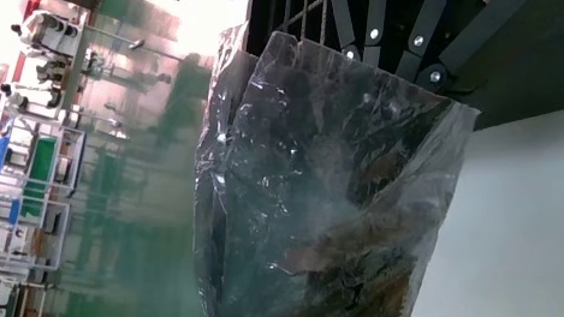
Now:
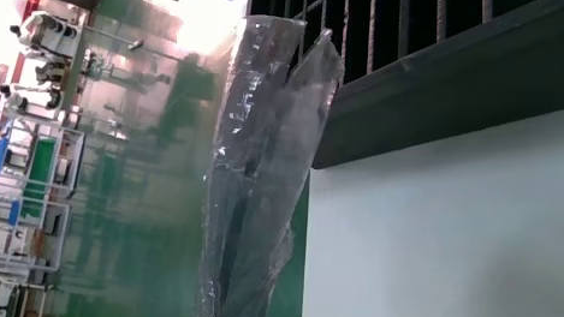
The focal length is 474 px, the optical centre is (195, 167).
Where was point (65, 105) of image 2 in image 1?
[66, 104]
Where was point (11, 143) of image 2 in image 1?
[11, 142]
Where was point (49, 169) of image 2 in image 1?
[50, 169]
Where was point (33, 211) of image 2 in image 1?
[33, 210]
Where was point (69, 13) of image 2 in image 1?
[70, 12]
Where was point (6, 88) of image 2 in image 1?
[7, 87]
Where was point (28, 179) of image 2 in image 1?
[28, 178]
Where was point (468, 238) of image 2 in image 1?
[468, 238]
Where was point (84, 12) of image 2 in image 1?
[85, 11]
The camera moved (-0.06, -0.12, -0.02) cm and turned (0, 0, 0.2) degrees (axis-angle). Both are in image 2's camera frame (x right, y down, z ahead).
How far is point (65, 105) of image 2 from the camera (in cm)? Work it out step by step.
Same point in image 1: (66, 104)
Lens distortion: small
Without the rotation = (66, 104) rotated by (0, 0, -0.2) degrees = (66, 104)
Disparity in x = 66 - 65 = 1 px, too small to triangulate
Depth by eye: about 464.3 cm
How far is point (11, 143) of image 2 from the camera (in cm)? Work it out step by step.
Same point in image 1: (11, 142)
Lens distortion: small
Without the rotation = (11, 142) rotated by (0, 0, -0.2) degrees = (11, 143)
Disparity in x = 11 - 11 = 0 px, too small to triangulate
Depth by eye: about 615.3 cm
